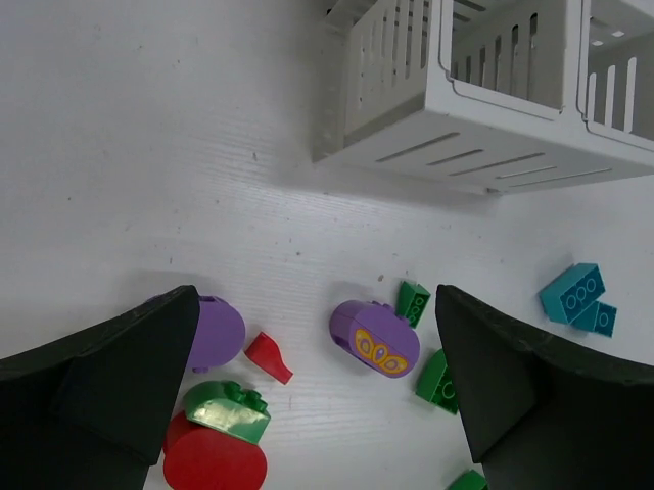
**Question:** Would turning the camera to the left make the small green lego at (223, 407) drift toward the edge of the frame?
**Answer:** No.

**Question:** Suppose a pointer is wrongly resting on the green brick at (414, 296) instead of the small green lego at (223, 407). To fix it, should it slide right or left in the picture?
**Answer:** Left.

